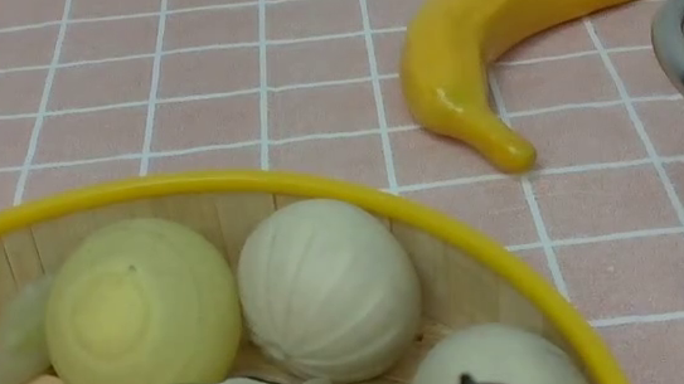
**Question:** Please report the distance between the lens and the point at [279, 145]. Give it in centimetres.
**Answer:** Estimated at 41 centimetres.

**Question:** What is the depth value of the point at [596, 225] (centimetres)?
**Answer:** Approximately 37 centimetres.

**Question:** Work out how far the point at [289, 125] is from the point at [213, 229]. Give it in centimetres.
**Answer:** About 10 centimetres, straight-line.

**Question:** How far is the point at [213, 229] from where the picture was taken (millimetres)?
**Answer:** Around 330 millimetres.

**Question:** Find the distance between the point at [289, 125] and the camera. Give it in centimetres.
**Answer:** It's 42 centimetres away.

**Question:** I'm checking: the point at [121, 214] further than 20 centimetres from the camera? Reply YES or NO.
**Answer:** YES.

